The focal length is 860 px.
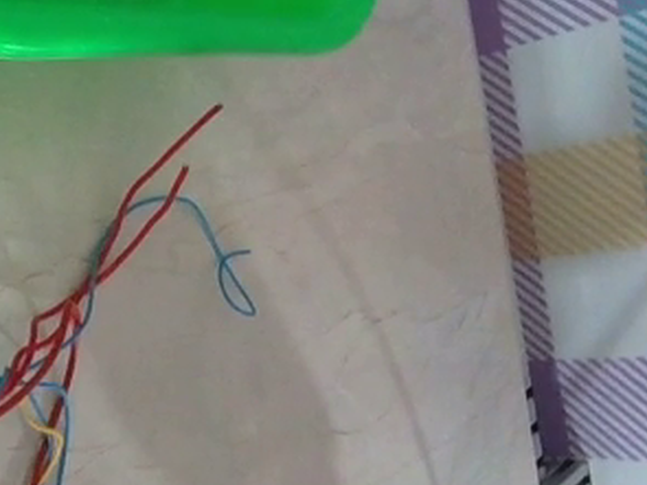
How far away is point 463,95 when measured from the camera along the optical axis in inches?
25.83

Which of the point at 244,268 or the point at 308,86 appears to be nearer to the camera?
the point at 244,268

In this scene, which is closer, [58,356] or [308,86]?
[58,356]

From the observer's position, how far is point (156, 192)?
1.320 ft

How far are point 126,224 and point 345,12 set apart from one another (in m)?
0.131

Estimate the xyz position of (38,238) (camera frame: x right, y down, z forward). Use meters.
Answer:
(-0.118, -0.002, 0.345)

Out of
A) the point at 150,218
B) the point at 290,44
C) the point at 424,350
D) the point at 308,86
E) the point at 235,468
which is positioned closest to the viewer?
the point at 290,44

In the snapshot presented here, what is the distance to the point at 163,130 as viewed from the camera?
411 millimetres

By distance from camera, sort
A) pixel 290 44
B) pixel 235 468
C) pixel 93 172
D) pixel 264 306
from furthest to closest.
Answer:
pixel 264 306, pixel 235 468, pixel 93 172, pixel 290 44

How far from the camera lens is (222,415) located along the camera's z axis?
1.378 ft

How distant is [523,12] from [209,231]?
1.373ft

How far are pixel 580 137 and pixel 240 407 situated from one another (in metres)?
0.418

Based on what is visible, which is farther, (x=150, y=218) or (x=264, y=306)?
(x=264, y=306)

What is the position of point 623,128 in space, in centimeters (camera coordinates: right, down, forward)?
(22.5, -8.5, 71.2)

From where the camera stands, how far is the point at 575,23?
0.719m

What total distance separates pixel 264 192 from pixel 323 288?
70 millimetres

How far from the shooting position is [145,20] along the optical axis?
275 mm

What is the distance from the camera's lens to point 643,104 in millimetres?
702

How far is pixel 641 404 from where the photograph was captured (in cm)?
73.6

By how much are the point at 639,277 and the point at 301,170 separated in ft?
1.150

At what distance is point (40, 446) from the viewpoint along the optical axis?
334 millimetres

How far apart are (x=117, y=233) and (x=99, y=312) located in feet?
0.123

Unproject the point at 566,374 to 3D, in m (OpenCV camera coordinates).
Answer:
(0.202, 0.113, 0.765)
